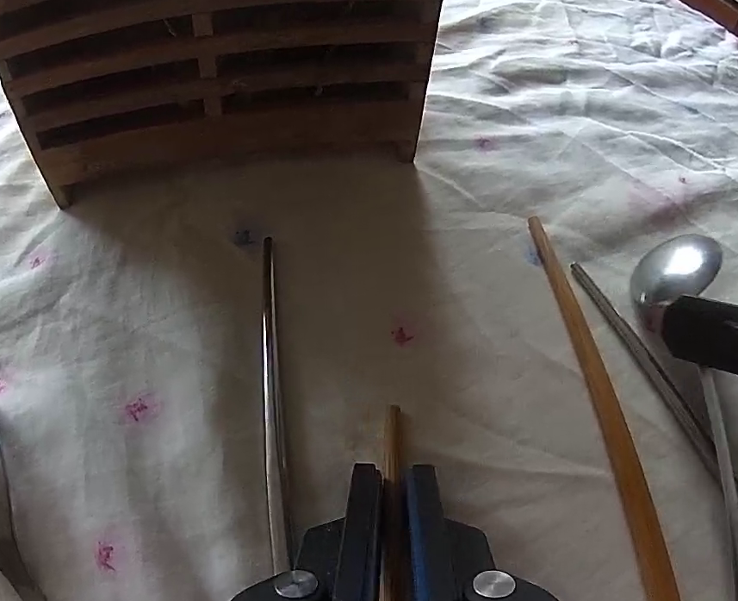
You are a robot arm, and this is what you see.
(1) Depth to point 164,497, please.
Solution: 129 millimeters
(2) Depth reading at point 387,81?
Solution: 183 millimeters
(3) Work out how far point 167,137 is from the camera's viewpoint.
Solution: 184 millimeters
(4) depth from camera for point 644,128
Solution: 249 millimeters
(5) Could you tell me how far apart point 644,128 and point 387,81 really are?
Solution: 155 millimeters
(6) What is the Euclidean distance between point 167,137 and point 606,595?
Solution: 209 millimeters
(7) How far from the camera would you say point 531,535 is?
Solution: 129 millimeters
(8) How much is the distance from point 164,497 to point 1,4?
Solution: 161 millimeters
